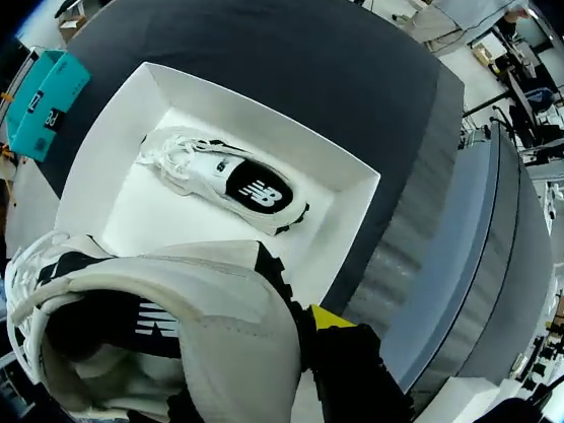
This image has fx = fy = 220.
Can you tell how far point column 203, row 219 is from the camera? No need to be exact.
342mm
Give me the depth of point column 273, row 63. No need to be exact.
381mm
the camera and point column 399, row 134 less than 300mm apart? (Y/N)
N
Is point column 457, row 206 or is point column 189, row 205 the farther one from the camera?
point column 457, row 206
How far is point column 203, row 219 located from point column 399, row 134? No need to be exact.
429mm
